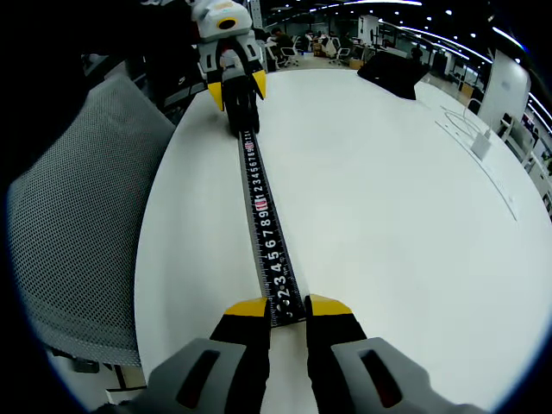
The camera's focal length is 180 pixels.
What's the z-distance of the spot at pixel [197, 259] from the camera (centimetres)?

around 15.0 centimetres

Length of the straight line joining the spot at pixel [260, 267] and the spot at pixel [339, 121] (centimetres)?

around 25.5 centimetres

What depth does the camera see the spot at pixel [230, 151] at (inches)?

around 9.3 inches

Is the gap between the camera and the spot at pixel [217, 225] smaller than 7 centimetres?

no

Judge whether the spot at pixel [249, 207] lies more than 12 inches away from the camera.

no

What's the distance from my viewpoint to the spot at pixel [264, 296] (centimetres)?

around 12.4 centimetres

